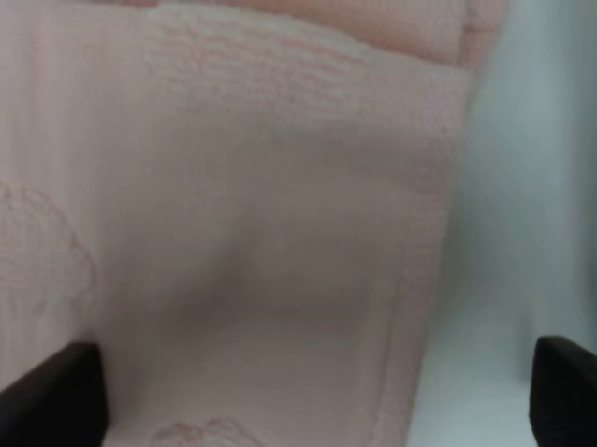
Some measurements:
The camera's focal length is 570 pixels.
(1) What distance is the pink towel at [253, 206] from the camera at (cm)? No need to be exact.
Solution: 11 cm
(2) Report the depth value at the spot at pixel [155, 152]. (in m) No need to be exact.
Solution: 0.11 m
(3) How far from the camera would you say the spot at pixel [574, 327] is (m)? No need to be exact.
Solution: 0.13 m
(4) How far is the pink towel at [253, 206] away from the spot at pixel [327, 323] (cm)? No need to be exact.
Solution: 3 cm
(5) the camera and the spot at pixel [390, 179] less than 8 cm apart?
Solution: No
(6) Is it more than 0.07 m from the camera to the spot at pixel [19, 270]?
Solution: Yes
